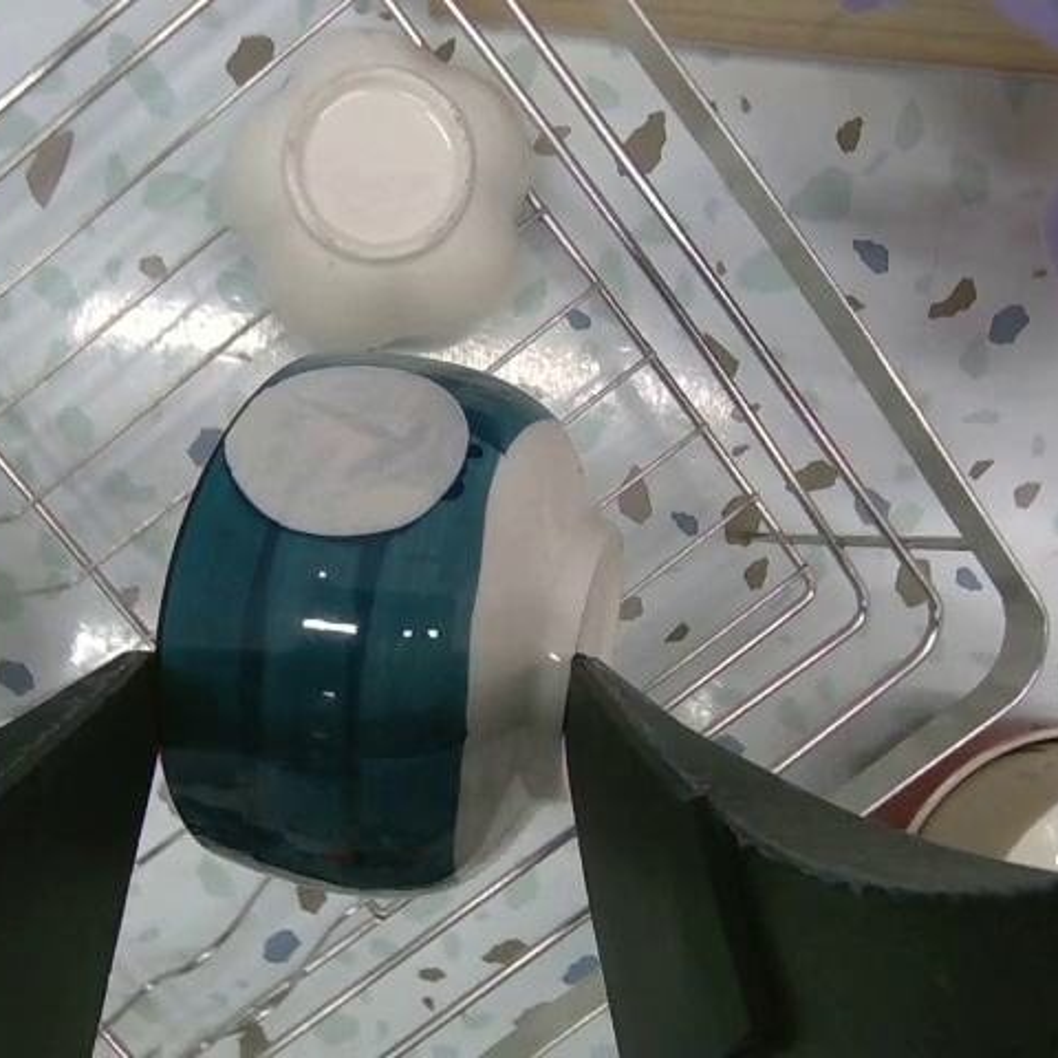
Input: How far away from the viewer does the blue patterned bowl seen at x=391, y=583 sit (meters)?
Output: 0.133 m
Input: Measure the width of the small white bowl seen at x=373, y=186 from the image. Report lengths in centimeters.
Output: 9.0 cm
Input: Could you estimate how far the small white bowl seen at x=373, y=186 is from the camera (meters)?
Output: 0.239 m
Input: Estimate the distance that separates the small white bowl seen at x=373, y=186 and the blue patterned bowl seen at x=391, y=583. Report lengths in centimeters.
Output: 14.9 cm
